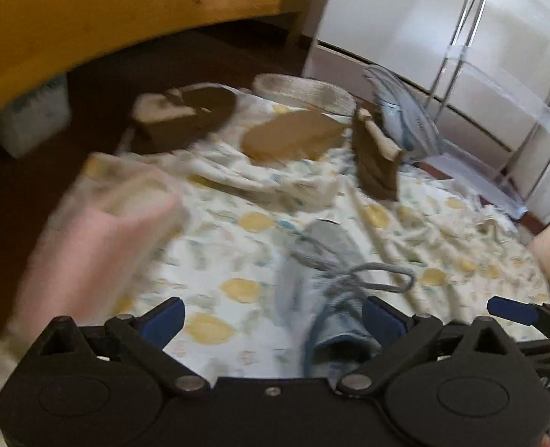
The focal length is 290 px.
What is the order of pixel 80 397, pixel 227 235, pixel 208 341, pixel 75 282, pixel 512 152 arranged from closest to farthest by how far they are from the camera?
pixel 80 397 → pixel 75 282 → pixel 208 341 → pixel 227 235 → pixel 512 152

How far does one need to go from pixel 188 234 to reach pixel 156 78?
469 mm

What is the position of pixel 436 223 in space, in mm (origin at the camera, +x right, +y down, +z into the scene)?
(272, -1, 430)

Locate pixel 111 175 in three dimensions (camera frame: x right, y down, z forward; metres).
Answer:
(-0.209, -0.063, 0.321)

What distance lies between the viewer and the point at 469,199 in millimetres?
539

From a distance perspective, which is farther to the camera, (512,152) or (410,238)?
(512,152)

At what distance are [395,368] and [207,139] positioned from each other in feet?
1.431

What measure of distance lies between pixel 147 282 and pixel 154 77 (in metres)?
0.533

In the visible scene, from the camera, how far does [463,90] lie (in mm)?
608

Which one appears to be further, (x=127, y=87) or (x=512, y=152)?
(x=512, y=152)

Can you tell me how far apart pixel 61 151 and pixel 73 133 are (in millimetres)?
51

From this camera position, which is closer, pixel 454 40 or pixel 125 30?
pixel 125 30

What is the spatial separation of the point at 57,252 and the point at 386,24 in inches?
32.47

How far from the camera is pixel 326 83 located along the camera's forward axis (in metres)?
0.608

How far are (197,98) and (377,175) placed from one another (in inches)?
12.97

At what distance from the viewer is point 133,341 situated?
7.3 centimetres

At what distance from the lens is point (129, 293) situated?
0.257 meters

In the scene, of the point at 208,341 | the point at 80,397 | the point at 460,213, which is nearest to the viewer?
the point at 80,397

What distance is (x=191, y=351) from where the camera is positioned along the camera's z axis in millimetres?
240

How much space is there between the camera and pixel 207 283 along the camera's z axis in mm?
291

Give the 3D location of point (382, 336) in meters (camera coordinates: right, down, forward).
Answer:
(0.048, 0.050, 0.114)

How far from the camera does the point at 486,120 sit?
628 mm

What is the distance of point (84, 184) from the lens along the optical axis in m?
0.293
